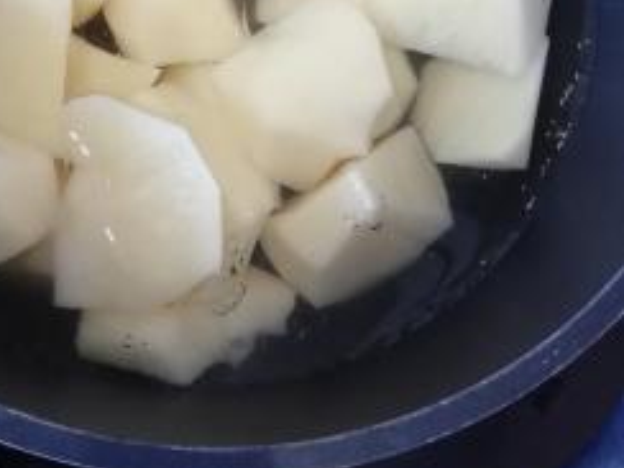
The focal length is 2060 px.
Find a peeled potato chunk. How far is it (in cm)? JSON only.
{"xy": [134, 210], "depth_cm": 51.0}
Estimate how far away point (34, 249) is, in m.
0.521
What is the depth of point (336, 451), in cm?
43.2
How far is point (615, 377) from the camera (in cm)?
52.3
